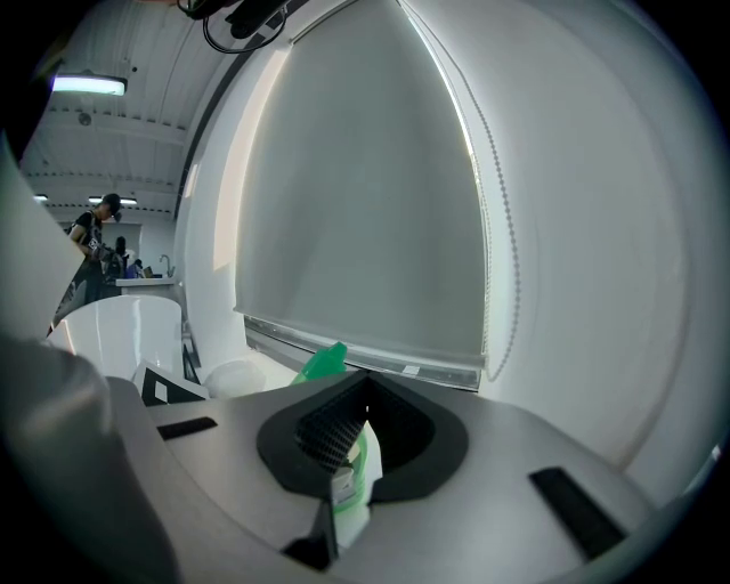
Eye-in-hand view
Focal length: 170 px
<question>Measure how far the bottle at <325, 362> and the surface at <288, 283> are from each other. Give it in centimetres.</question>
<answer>28.0</answer>
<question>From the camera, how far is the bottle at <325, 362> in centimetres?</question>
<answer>14.8</answer>
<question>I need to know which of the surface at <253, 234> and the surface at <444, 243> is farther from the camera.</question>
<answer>surface at <253, 234></answer>
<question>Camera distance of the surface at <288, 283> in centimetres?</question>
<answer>37.5</answer>
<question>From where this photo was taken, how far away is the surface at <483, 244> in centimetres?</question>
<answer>18.4</answer>
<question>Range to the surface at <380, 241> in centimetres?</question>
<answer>25.4</answer>
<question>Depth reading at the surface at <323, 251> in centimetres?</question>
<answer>31.5</answer>
